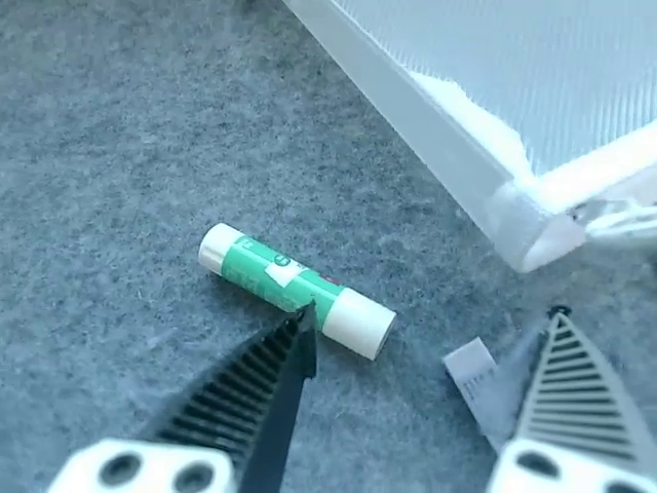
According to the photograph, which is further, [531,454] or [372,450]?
[372,450]

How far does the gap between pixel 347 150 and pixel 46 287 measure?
0.15m

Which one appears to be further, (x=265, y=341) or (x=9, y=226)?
(x=9, y=226)

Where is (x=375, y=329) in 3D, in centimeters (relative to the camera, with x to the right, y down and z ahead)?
(1.7, 3.1, 17.7)

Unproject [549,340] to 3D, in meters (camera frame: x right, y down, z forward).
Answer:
(0.047, 0.020, 0.101)

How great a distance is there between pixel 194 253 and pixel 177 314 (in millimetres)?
28

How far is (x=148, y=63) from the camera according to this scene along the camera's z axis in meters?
0.24

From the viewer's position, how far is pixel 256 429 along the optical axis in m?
0.09

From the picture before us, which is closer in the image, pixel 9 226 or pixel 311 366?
pixel 311 366

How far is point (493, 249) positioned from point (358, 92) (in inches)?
3.82

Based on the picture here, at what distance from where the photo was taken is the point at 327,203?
208 millimetres

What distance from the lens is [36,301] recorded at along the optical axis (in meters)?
0.21

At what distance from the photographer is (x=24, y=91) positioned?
250mm

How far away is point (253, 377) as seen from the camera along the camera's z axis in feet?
0.33

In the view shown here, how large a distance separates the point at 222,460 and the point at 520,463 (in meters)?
0.05

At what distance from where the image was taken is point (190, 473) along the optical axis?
0.07 metres

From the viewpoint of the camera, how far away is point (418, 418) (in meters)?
0.18

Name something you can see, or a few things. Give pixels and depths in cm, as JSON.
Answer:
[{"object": "green-and-white glue stick", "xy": [296, 291], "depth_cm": 18.2}]
